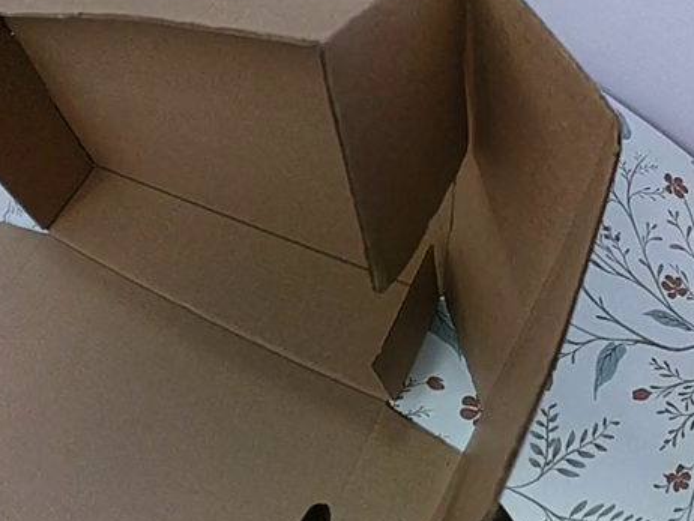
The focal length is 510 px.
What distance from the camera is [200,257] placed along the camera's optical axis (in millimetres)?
285

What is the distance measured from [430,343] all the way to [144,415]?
15.0 centimetres

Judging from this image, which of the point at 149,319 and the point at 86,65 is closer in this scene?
the point at 86,65

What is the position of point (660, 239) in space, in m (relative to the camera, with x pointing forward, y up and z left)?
(0.258, 0.012, -0.180)

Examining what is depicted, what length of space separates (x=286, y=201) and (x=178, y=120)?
2.53 inches

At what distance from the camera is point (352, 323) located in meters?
0.255

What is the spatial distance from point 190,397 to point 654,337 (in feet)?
0.788

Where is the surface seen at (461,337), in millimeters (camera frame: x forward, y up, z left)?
(234, -36, -53)

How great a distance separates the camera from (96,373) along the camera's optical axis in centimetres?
25.6

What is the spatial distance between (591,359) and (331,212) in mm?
146

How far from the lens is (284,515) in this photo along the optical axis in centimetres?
21.1

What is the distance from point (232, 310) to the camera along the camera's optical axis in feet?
0.872

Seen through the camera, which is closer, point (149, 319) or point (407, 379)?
point (407, 379)

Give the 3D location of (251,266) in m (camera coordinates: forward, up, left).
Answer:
(0.278, -0.003, 0.052)

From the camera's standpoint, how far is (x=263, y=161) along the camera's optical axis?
218mm

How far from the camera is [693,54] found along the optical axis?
0.245 metres

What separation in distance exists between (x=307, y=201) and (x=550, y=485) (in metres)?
0.171

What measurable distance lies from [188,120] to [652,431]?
0.855ft

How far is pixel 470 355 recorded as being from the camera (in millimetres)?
226

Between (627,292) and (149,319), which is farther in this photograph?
(149,319)

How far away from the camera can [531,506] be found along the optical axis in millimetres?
200
